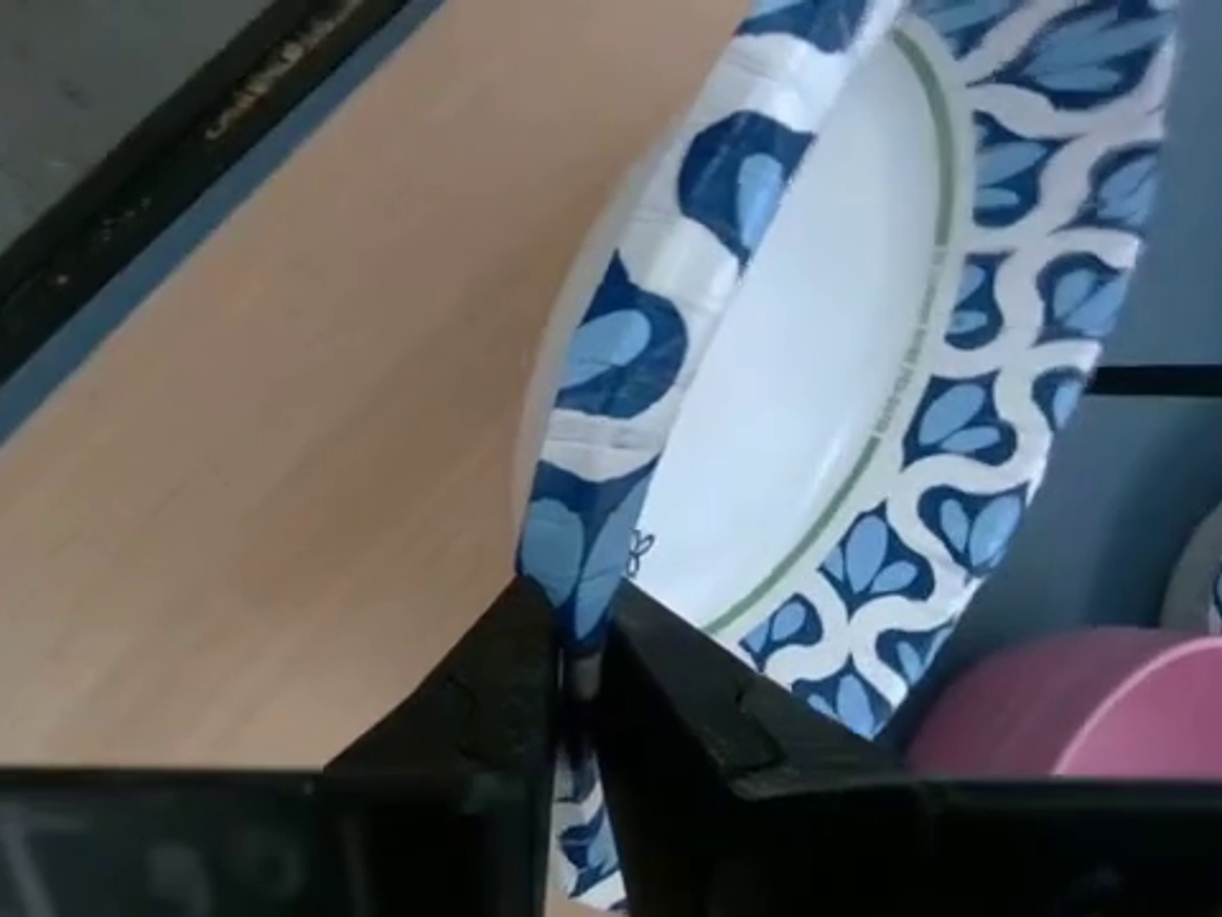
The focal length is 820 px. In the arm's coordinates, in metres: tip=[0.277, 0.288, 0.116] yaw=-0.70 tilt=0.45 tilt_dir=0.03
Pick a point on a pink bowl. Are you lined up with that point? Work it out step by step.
Pink bowl: pixel (1111, 701)
Where the gripper would land: (429, 527)
Error right in the image ≈ 0.199 m
Error up in the image ≈ -0.059 m
Image right, in the arm's axes = (cos(yaw), sin(yaw)) = (cos(-0.70), sin(-0.70)) = (0.765, -0.644)
Image up, in the arm's axes = (-sin(yaw), cos(yaw)) = (0.644, 0.765)
Move = error right * image right + error up * image up = 0.199 * (0.765, -0.644) + (-0.059) * (0.644, 0.765) = (0.114, -0.173) m
Target = tip + move = (0.277, 0.288) + (0.114, -0.173) = (0.391, 0.115) m
Distance to move = sqrt(0.114^2 + (-0.173)^2) = 0.207 m
Lined up (within 0.02 m)? 0.207 >= 0.02, so no
